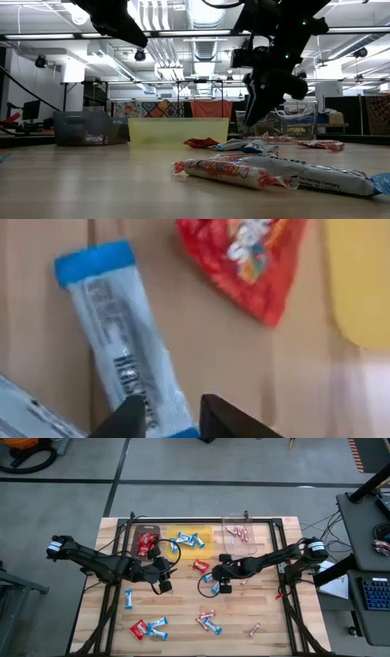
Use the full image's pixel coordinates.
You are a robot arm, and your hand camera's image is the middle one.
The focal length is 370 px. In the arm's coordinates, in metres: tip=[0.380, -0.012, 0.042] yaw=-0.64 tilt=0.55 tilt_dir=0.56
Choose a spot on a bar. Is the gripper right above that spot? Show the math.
Bar: at (125, 355)
Where the gripper would land: (154, 412)
Gap right in the image ≈ -0.013 m
Gap up in the image ≈ 0.022 m
Image right, in the arm's axes = (cos(yaw), sin(yaw)) = (cos(-0.64), sin(-0.64)) = (0.802, -0.597)
Image up, in the arm's axes = (-sin(yaw), cos(yaw)) = (0.597, 0.802)
Move = gap right · image right + gap up · image up = -0.013 · (0.802, -0.597) + 0.022 · (0.597, 0.802) = (0.003, 0.025) m
Goal = tip + move = (0.380, -0.012) + (0.003, 0.025) = (0.383, 0.013) m
Distance to move = √(0.003² + 0.025²) = 0.025 m
Lined up (within 0.02 m)? 0.025 ≥ 0.02, so no
